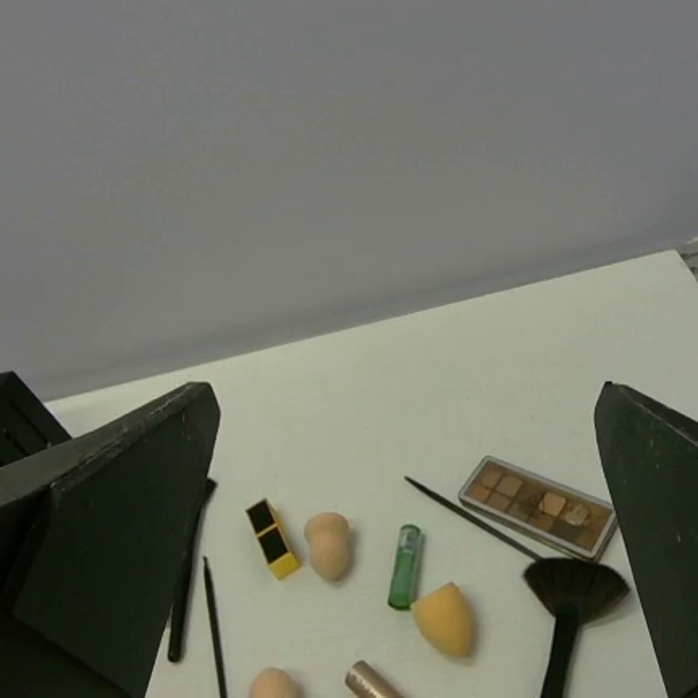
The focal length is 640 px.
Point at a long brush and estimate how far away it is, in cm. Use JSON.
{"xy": [577, 592], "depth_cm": 46.1}
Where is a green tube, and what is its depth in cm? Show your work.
Pixel: (409, 545)
Endpoints: (399, 610), (413, 525)
Apparent span = √((413 - 399)² + (610 - 525)²) = 86 px
True span ≈ 6.7 cm
Depth = focal length · true span / apparent span = 640 · 6.7 / 86 = 49.9 cm
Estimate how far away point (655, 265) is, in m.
0.733
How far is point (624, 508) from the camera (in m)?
0.128
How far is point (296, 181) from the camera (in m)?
0.715
